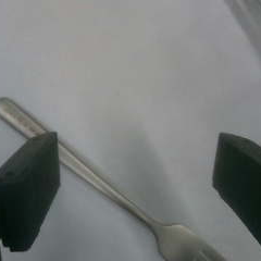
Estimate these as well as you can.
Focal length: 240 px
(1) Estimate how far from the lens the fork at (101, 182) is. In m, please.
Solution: 0.149 m
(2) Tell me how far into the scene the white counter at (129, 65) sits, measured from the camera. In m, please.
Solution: 0.162 m
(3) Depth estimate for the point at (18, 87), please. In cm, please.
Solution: 15.3 cm
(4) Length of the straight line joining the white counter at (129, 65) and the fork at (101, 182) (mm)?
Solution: 80 mm
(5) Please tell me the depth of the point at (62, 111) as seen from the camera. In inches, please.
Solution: 6.0 in
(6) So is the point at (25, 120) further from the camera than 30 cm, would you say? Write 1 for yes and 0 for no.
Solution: 0
